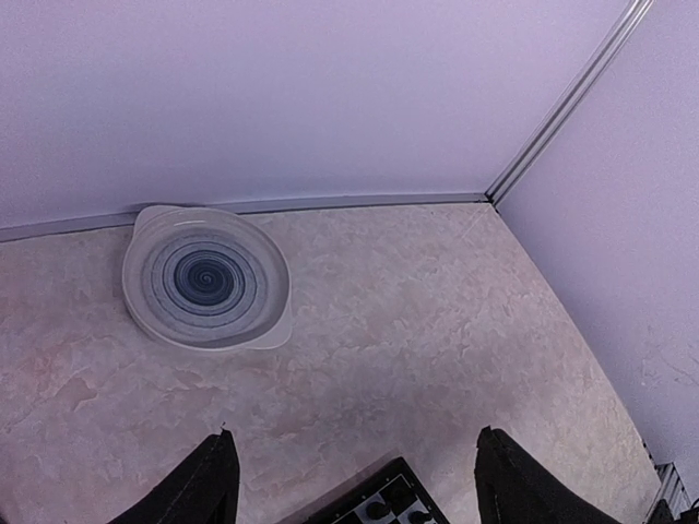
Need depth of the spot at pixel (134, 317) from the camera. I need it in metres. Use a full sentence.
The camera is separated from the spot at pixel (134, 317) by 0.336 metres.
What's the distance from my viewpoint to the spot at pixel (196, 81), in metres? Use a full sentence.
The spot at pixel (196, 81) appears at a camera distance of 0.346 metres.
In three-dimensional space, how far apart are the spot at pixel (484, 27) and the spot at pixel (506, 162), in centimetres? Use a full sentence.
Measured point to point, the spot at pixel (484, 27) and the spot at pixel (506, 162) are 38.3 centimetres apart.
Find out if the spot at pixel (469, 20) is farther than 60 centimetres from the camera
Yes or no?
No.
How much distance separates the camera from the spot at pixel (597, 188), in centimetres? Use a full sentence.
The camera sees the spot at pixel (597, 188) at a depth of 65.4 centimetres.
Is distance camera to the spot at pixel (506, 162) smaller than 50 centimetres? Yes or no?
No.
